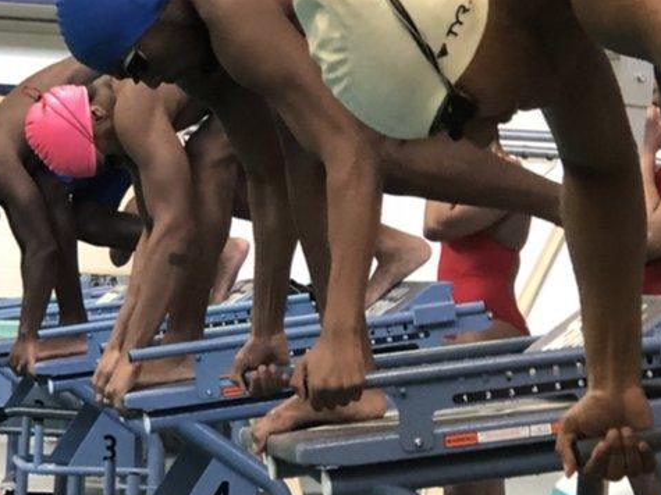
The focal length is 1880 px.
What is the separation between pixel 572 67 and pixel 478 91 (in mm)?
233

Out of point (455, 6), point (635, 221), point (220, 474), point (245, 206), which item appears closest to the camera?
point (455, 6)

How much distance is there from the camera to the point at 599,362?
91.5 inches

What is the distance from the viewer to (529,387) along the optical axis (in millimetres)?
3376

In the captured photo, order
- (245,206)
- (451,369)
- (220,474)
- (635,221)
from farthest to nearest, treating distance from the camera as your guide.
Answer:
(245,206) > (220,474) > (451,369) > (635,221)

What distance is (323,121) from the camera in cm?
339

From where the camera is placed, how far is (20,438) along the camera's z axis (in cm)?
908

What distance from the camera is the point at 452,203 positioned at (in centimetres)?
473

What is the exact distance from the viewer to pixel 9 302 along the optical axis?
8.75m

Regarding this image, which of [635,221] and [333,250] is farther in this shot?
[333,250]

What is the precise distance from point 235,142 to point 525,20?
89.7 inches

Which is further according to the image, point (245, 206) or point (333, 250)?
point (245, 206)

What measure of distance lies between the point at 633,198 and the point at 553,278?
8.78 m

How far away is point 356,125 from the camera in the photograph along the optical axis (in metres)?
3.36

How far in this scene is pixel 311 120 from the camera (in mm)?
3424

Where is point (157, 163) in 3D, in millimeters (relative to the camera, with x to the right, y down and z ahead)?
(-505, -247, 5521)

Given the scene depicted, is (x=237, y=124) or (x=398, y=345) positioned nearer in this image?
(x=237, y=124)

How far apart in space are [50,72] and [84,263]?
4.11 meters

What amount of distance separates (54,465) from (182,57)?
3028mm

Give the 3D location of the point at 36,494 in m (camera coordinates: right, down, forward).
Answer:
(-1.35, 1.13, 8.73)

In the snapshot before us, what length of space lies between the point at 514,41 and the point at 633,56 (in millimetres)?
203

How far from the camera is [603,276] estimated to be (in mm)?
2263

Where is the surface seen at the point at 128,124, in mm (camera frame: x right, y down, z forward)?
(-604, -369, 5642)
